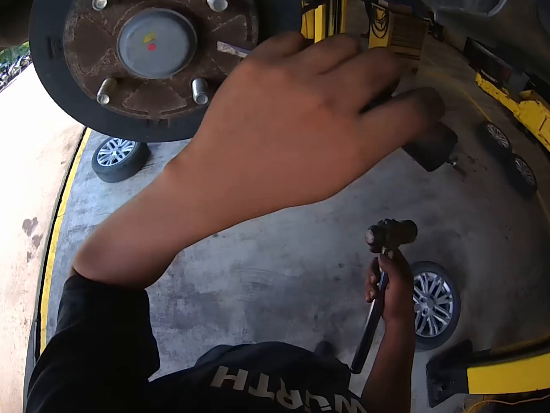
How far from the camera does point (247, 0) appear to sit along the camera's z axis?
13.3cm

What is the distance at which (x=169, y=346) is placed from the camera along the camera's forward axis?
1247 mm

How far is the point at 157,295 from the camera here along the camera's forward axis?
4.677 ft

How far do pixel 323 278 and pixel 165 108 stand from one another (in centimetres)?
152.2

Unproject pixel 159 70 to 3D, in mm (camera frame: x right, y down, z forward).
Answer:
(-73, -93, 142)

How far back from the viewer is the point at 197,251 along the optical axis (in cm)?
158.6

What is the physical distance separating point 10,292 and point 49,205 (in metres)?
0.96

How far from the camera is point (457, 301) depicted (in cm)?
128.1

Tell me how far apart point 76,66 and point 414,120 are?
217mm

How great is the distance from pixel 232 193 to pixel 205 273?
1531mm

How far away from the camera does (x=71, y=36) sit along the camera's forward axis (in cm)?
10.3

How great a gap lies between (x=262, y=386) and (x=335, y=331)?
1.32 metres

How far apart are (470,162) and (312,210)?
90.07 inches

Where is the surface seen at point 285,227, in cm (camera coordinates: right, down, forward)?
(6.6, 13.2, 165.0)

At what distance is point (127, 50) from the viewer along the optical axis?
0.12 meters

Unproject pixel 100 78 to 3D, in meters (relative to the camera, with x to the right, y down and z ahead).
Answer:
(-0.125, -0.100, 0.141)

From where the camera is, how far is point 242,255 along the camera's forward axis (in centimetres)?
161.9

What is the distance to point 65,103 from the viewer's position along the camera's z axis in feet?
0.49
